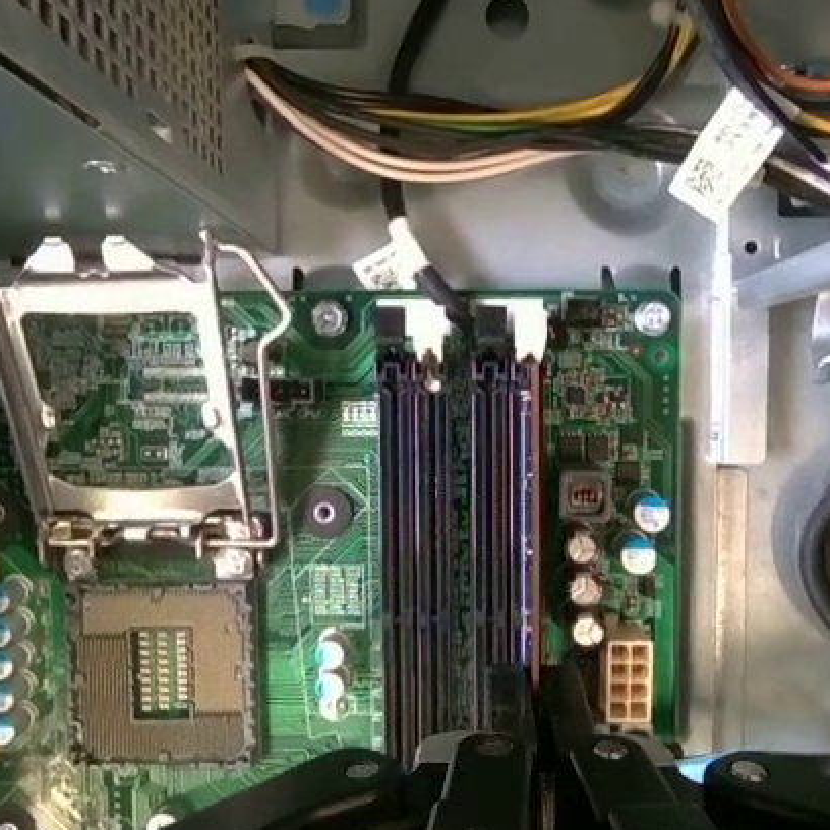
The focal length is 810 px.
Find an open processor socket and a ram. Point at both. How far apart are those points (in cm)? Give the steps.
Open processor socket: at (163, 666), depth: about 18.3 cm
Ram: at (529, 536), depth: about 16.7 cm
Gap in the image plane: about 8.9 cm
Depth gap = 18.3 - 16.7 = 1.6 cm
Straight-line distance = sqrt(gap in the image plane^2 + depth gap^2) = sqrt(8.9^2 + 1.6^2) = 9.0 cm
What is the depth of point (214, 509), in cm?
17.6
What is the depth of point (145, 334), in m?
0.178
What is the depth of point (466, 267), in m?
0.188
